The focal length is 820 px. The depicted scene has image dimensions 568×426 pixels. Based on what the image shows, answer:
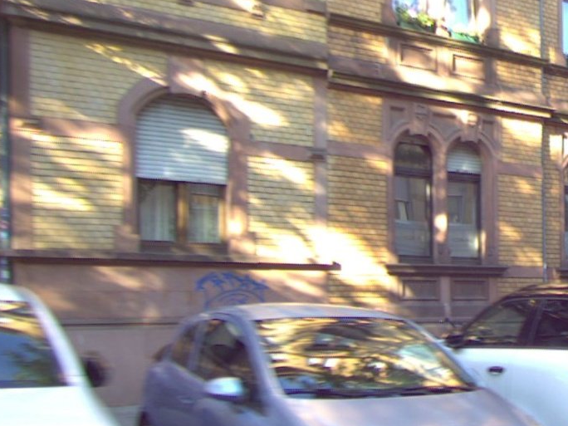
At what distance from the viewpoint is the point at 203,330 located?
5969 mm

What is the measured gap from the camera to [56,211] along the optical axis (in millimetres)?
10772

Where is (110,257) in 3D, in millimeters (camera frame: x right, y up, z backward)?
(-2061, -551, -10873)

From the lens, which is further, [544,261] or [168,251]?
[544,261]

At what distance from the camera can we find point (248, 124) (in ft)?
38.6

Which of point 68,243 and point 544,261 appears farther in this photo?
point 544,261

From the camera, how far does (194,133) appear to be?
38.4 feet

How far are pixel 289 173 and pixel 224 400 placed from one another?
7047 millimetres

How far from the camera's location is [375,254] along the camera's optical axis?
12.3 meters

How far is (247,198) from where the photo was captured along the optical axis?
459 inches

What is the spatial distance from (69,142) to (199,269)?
6.89ft

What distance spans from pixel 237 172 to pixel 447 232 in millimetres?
3376

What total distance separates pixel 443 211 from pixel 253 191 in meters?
3.07

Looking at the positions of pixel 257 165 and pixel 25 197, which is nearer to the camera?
pixel 25 197

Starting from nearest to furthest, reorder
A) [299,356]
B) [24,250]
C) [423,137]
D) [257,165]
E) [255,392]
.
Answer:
[255,392] → [299,356] → [24,250] → [257,165] → [423,137]

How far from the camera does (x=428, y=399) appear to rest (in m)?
4.44

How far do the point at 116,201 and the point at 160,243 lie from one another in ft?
2.55

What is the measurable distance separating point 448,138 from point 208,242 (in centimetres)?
406

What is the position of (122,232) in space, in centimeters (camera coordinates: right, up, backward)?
(-194, -26, -1099)

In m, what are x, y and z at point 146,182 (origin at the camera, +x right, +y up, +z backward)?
(-1.76, 0.37, -11.84)

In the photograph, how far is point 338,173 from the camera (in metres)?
12.2

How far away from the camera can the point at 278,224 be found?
11761 mm

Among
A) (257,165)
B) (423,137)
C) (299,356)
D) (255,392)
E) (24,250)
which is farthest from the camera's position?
(423,137)
